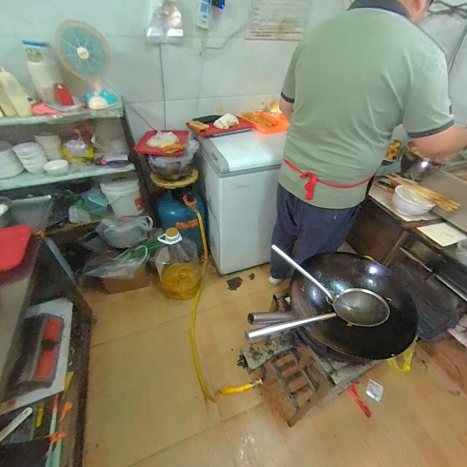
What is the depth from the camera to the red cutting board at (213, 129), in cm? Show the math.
Edge pixels: (191, 130), (247, 120)
Real span across the view ≈ 35.0 cm
Span in pixels = √((247 - 191)² + (130 - 120)²) = 57 px
Focal length ≈ 240 px
Distance = focal length · real span / span in pixels = 240 · 35.0 / 57 = 147.4 cm
